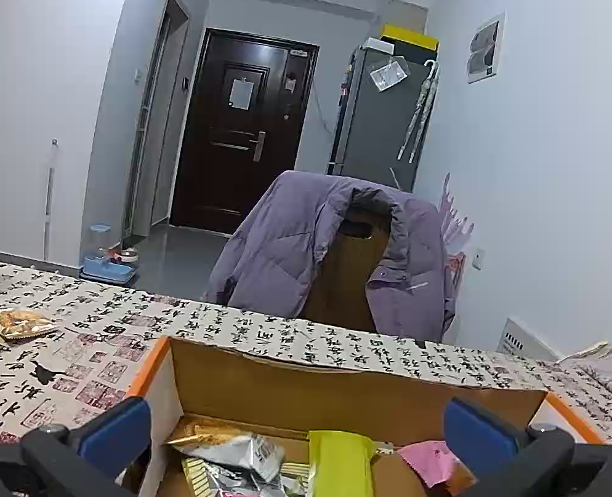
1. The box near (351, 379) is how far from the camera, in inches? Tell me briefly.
The box near (351, 379) is at a depth of 13.2 in.
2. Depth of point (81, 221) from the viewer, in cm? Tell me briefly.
The distance from the camera to point (81, 221) is 249.8 cm.
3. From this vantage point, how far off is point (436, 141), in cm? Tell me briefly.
Looking through the camera, point (436, 141) is about 274.8 cm away.
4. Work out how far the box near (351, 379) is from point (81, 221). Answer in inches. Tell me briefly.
The box near (351, 379) and point (81, 221) sit about 101.1 in from each other.
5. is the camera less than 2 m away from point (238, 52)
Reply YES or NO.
NO
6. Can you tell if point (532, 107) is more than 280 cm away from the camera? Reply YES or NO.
NO
